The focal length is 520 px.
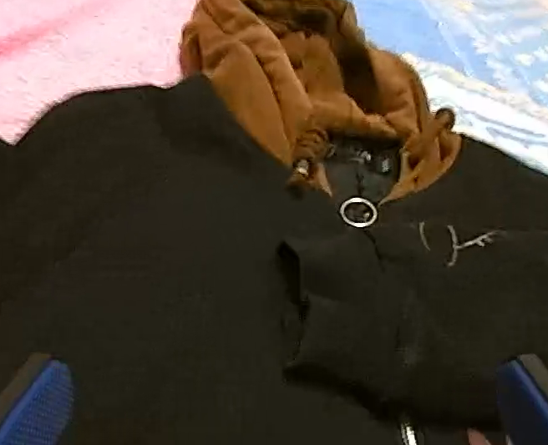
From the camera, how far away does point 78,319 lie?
0.193 m

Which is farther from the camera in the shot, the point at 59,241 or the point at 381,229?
the point at 381,229

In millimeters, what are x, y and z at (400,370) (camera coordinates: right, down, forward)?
(58, 68, 225)

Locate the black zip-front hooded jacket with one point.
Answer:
[212, 313]

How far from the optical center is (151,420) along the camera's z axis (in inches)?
7.05

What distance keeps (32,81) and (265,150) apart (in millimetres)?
173

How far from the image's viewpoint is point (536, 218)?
329 millimetres

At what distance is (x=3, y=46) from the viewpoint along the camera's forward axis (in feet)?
1.103

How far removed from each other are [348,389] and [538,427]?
0.477ft

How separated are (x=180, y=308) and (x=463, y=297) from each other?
0.473ft

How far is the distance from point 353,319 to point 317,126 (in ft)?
0.494

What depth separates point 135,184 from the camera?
259 mm

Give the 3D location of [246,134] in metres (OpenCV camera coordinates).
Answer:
(-0.016, -0.053, 0.308)

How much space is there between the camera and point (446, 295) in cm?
25.6

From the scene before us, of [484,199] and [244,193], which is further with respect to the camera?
[484,199]

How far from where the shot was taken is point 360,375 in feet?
0.731

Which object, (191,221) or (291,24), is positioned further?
(291,24)

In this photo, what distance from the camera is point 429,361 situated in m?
0.227
